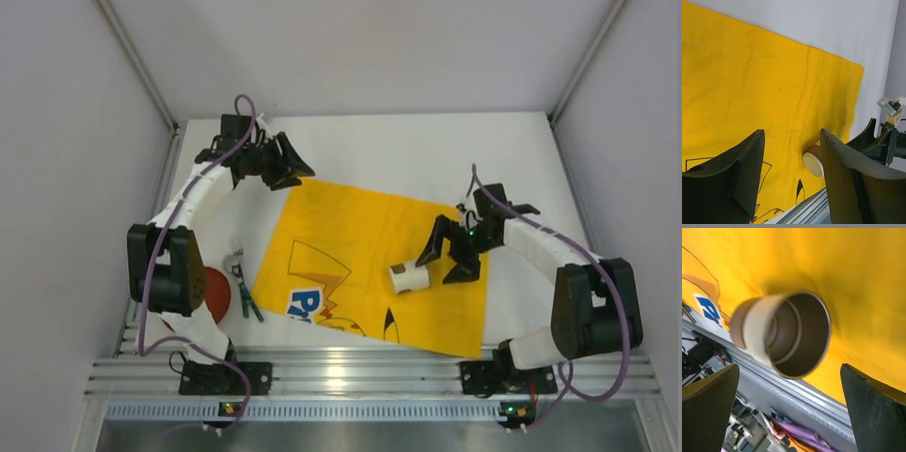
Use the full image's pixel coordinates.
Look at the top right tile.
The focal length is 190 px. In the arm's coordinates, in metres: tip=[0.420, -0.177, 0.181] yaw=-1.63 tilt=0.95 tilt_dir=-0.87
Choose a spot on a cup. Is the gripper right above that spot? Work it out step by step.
Cup: at (813, 163)
Where the gripper would land: (710, 102)
Gap right in the image ~ 0.201 m
Gap up in the image ~ -0.173 m
Image right, in the arm's axes = (cos(yaw), sin(yaw)) = (cos(-1.63), sin(-1.63)) = (-0.059, -0.998)
Image up, in the arm's axes = (-sin(yaw), cos(yaw)) = (0.998, -0.059)
Move = gap right * image right + gap up * image up = 0.201 * (-0.059, -0.998) + (-0.173) * (0.998, -0.059) = (-0.185, -0.190) m
Target = tip + move = (0.420, -0.177) + (-0.185, -0.190) = (0.235, -0.367) m
Length of the move = sqrt((-0.185)**2 + (-0.190)**2) = 0.265 m
Lined up (within 0.02 m)? 0.265 >= 0.02, so no
